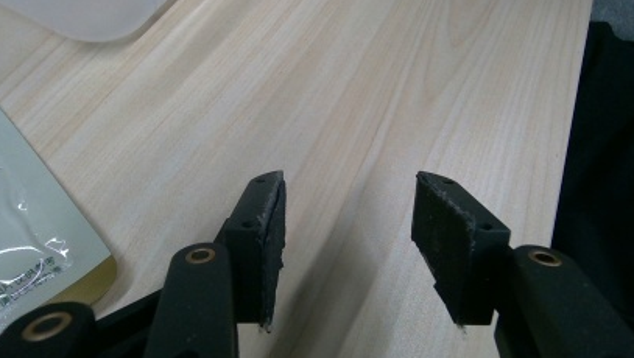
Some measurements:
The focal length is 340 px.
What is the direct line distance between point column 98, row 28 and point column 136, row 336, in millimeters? They're about 138 millimetres apart.
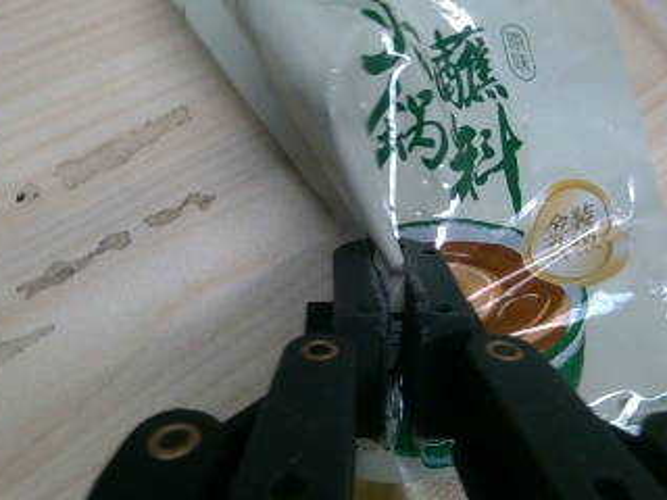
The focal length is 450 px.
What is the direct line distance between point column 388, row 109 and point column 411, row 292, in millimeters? They're about 41 millimetres apart.
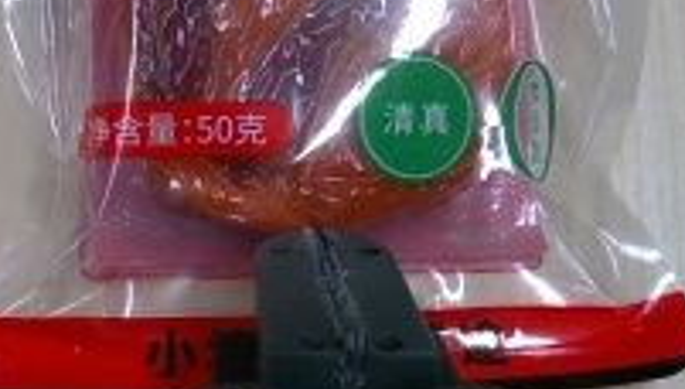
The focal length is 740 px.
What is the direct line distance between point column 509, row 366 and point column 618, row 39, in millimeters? They're about 78 millimetres apart.
